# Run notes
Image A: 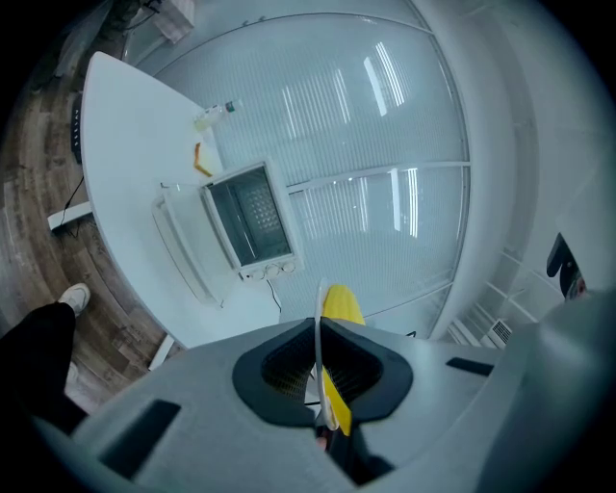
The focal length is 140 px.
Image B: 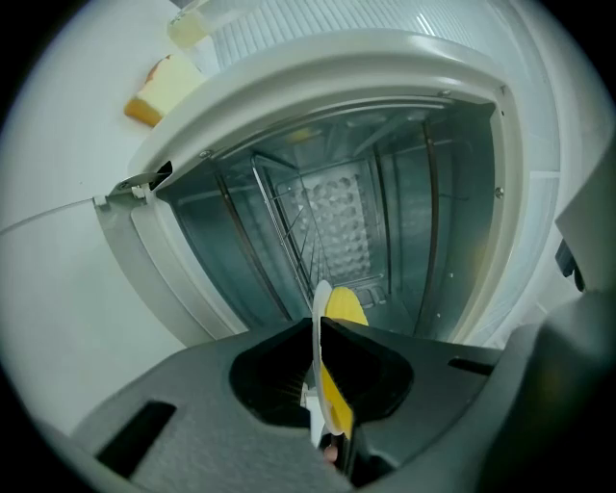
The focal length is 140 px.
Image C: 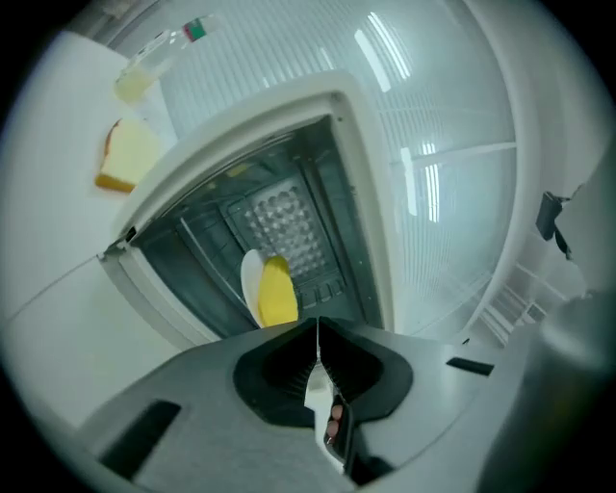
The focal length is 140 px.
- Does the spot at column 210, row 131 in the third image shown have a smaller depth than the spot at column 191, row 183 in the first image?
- yes
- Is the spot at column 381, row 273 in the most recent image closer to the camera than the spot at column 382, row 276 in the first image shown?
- yes
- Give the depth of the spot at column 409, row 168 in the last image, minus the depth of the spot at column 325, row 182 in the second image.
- 7.2 cm
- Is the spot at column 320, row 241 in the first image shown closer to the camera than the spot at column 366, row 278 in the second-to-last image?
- no
